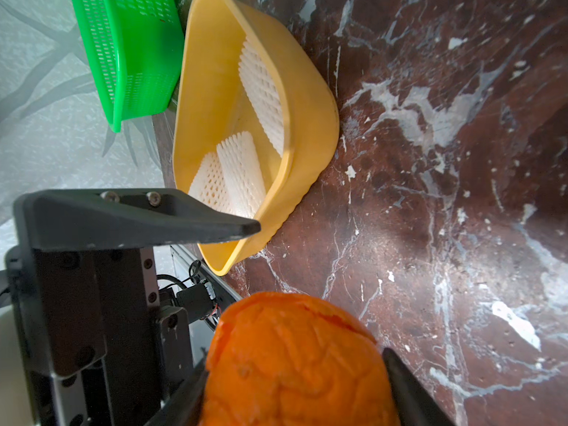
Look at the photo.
**How far away from the viewer does pixel column 254, row 197 sit in mm?**
~261 millimeters.

**What distance is there between pixel column 405, row 217 and pixel column 254, row 197 in mm?**
~150 millimeters.

**Looking at this photo, is pixel column 310, row 103 farther from the camera than pixel column 150, row 67?**
No.

**Which has more distance from the camera: pixel column 245, row 200 or pixel column 525, row 318?**
Pixel column 245, row 200.

**Pixel column 405, row 217 is how far from the camera in mm?**
~167 millimeters.

